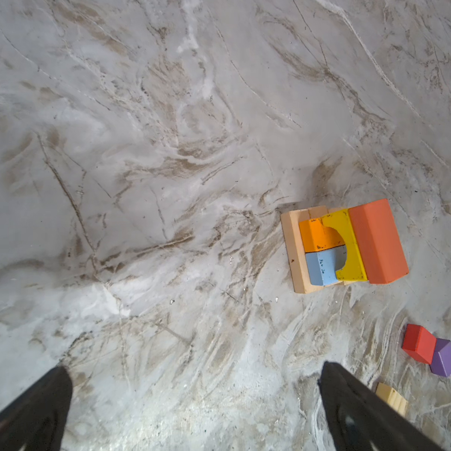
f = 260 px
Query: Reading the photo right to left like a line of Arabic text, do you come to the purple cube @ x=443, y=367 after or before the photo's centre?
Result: before
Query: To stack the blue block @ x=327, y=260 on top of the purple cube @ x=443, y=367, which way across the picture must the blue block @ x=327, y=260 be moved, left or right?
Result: right
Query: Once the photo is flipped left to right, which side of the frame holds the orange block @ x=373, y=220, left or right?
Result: left
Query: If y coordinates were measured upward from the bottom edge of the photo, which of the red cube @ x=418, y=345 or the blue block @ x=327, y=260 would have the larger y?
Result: the blue block
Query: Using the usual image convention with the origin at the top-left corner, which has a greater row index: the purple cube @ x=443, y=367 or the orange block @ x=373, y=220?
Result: the purple cube
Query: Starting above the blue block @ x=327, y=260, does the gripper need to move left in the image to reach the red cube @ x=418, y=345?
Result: no
